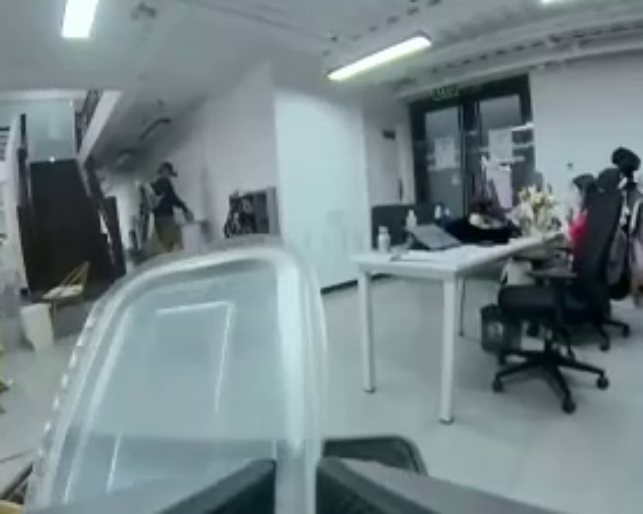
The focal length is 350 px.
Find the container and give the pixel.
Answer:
(178, 372)

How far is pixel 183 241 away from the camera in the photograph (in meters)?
4.969

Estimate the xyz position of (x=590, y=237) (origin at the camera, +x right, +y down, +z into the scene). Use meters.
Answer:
(1.361, -0.120, 1.569)

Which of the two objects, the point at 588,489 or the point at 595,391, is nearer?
the point at 588,489

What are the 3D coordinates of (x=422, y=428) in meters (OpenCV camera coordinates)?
(0.476, 0.789, 1.498)

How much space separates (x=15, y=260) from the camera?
14.561 feet

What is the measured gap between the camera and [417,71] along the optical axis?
459.1 cm

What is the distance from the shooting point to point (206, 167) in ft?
16.114

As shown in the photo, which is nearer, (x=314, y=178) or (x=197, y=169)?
(x=314, y=178)

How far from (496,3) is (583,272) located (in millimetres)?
2501

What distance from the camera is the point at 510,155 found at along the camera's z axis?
4387 millimetres

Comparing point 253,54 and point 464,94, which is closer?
point 253,54

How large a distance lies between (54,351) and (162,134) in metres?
4.393

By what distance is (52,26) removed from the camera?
2283 mm

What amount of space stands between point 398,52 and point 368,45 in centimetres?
67.8

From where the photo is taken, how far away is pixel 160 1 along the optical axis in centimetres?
242.5

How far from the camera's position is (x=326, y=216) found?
171.05 inches

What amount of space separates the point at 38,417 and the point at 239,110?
3874 millimetres
